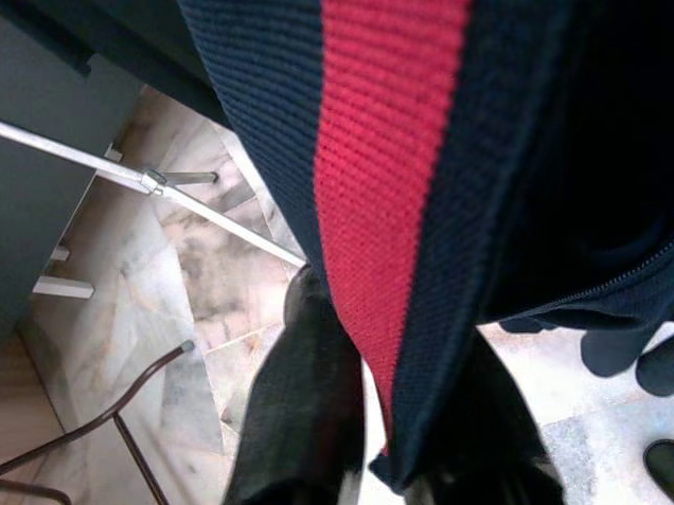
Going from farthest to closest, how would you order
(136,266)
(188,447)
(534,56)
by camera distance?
(136,266), (188,447), (534,56)

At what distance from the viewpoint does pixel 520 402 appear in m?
0.065

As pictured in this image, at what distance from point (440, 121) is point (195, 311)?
105.7 centimetres

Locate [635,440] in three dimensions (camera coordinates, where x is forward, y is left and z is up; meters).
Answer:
(0.585, -0.411, -0.260)

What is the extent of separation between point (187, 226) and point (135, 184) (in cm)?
36.4

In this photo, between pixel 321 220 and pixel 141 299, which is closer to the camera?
pixel 321 220

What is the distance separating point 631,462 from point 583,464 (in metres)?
0.059

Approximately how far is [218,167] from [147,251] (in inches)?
12.38

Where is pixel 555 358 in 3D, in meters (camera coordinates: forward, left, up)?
(0.655, -0.337, -0.164)

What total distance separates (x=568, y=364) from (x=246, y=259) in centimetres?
67.3

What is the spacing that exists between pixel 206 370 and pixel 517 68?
3.388ft

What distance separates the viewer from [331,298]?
0.067m

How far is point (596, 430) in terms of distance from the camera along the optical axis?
2.011ft

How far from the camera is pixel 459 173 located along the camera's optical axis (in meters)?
0.056

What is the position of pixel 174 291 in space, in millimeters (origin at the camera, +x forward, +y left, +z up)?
(1090, 412, -100)

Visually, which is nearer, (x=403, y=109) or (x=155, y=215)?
(x=403, y=109)

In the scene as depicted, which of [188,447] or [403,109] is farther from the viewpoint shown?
[188,447]

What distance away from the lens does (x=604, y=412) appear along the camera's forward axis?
61.2 centimetres

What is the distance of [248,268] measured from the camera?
98.0 cm

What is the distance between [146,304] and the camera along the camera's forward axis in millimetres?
1135

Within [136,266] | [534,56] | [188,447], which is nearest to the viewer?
[534,56]

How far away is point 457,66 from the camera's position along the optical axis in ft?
0.171

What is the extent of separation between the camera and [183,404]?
100.5cm
